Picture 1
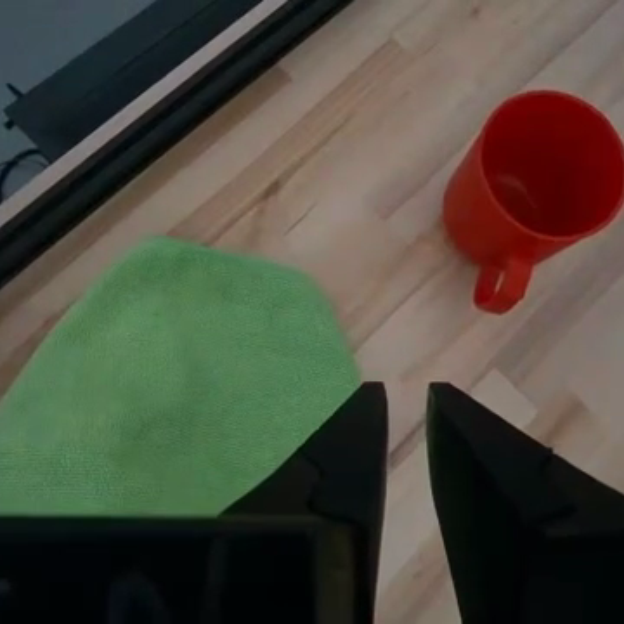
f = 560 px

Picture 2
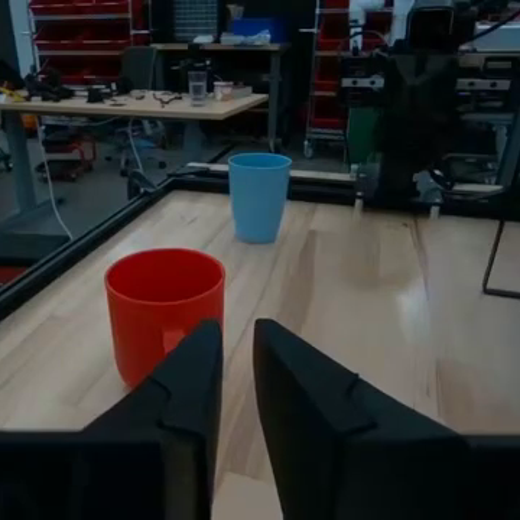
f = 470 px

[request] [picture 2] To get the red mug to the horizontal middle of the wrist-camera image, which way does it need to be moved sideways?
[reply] Right.
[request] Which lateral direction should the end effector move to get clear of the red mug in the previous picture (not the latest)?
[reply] Left.
